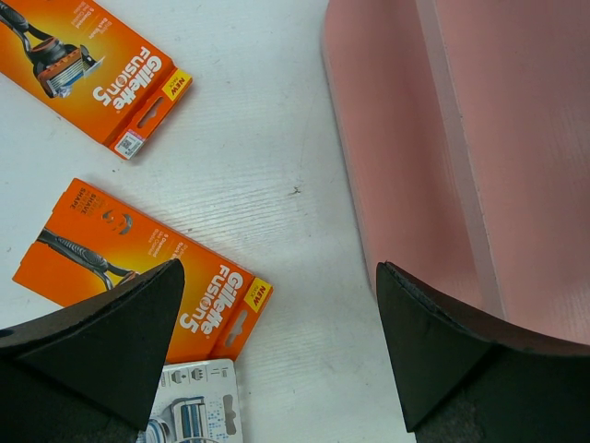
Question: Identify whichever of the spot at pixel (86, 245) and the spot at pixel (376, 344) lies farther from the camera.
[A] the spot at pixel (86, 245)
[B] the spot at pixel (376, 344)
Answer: B

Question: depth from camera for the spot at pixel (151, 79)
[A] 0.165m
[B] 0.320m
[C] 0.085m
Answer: B

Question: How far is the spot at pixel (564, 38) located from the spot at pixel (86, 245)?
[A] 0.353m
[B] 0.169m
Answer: A

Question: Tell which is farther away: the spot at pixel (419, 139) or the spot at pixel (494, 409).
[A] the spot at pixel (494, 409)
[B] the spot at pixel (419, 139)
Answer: B

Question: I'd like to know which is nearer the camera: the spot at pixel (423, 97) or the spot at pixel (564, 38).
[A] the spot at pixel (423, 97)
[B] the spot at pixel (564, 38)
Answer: B

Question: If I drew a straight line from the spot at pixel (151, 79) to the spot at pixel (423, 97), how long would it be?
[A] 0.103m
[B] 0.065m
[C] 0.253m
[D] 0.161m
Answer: C

